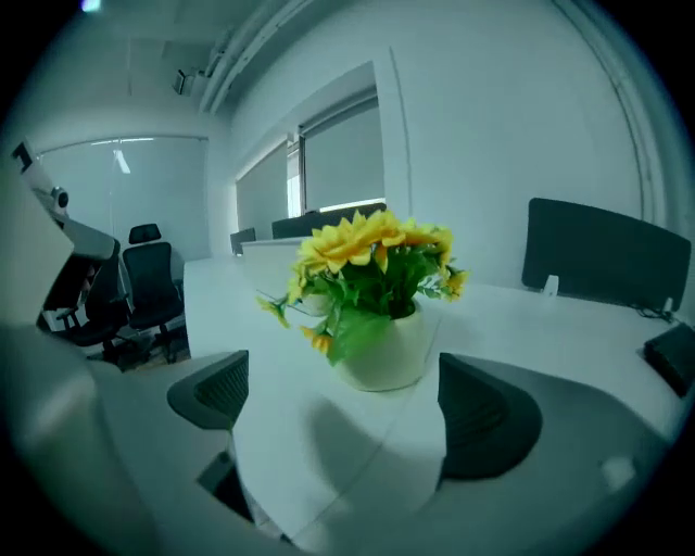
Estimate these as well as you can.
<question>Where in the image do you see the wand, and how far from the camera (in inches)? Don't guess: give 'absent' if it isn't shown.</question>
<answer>absent</answer>
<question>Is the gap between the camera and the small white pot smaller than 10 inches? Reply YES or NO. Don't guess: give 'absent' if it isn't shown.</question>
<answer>YES.</answer>
